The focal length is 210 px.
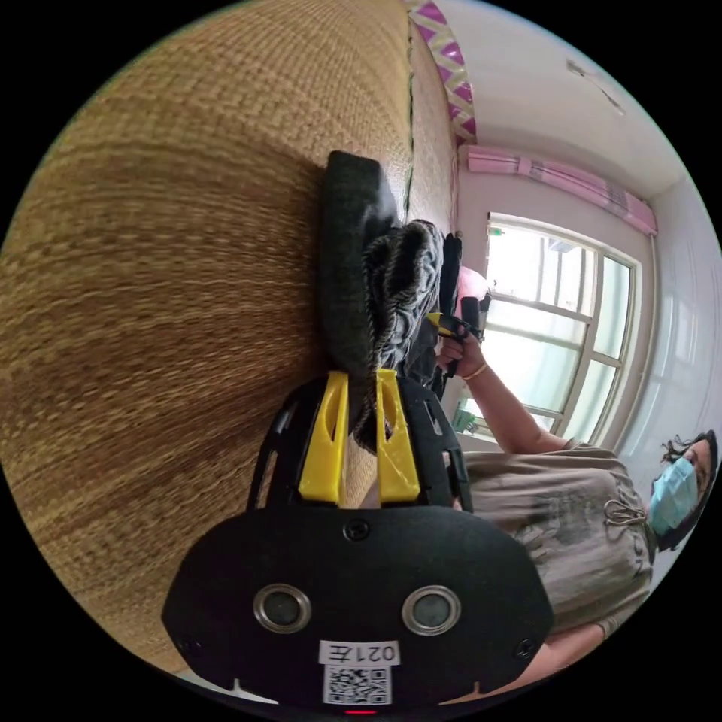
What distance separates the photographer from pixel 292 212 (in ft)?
0.398

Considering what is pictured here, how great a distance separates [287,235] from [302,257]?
0.022 meters

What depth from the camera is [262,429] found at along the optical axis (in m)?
0.148

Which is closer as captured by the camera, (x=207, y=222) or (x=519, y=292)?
(x=207, y=222)

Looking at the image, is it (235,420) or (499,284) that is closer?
(235,420)

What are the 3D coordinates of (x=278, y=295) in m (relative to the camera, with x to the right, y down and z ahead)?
(-0.058, -0.049, 0.136)

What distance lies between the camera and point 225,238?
3.48 inches

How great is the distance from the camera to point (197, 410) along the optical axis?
9.8 centimetres

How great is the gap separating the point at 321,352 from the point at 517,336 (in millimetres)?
2336

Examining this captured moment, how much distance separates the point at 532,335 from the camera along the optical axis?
1.753 m

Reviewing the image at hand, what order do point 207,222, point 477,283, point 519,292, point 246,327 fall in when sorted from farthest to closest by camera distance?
point 519,292, point 477,283, point 246,327, point 207,222

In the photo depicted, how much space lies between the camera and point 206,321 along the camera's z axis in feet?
0.309

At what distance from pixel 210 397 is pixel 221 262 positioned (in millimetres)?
77

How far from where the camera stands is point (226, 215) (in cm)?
8.3

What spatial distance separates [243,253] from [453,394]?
7.768 feet

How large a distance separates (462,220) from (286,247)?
2.195m

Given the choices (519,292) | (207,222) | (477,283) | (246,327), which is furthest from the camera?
(519,292)

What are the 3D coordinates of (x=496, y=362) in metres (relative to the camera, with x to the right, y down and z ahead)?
(1.432, -0.053, 2.006)

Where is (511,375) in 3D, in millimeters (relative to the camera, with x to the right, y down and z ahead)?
(1597, 91, 1961)

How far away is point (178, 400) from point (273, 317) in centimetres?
8.1

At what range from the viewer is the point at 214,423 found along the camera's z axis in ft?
0.362

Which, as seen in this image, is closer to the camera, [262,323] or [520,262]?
[262,323]

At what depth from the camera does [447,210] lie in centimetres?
95.3
